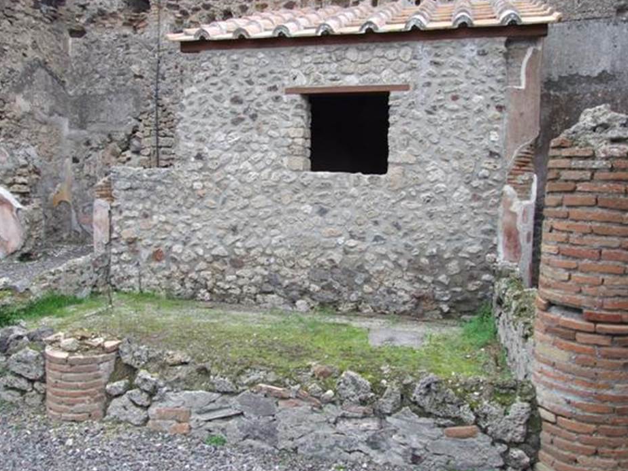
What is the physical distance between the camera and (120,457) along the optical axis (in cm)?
402

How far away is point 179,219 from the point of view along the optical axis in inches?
286

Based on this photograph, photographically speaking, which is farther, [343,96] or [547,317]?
[343,96]

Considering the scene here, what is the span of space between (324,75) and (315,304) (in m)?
2.44

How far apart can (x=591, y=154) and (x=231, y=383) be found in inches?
102

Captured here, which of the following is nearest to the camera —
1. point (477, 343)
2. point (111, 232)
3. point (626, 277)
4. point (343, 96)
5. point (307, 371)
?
point (626, 277)

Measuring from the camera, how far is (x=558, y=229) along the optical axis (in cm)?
360

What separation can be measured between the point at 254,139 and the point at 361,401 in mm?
3801

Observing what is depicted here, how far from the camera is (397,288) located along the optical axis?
21.6 feet

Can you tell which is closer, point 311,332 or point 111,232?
point 311,332

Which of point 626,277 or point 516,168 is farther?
point 516,168

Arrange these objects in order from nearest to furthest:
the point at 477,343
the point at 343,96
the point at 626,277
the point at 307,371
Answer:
the point at 626,277 → the point at 307,371 → the point at 477,343 → the point at 343,96

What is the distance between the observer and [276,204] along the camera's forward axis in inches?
272

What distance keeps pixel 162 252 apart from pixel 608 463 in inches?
207

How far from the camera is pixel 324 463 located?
3.94 m

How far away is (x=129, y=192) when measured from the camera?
7447 millimetres

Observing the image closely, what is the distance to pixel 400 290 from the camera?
259 inches

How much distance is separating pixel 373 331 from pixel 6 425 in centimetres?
312

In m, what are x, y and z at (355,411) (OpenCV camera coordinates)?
(0.26, 1.09, 3.92)

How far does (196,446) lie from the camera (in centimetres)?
414

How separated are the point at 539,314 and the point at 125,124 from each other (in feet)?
30.4

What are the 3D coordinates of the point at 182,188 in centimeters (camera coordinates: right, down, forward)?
(-149, -53, 724)

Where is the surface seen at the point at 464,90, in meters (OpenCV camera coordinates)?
(1.49, -1.43, 6.33)
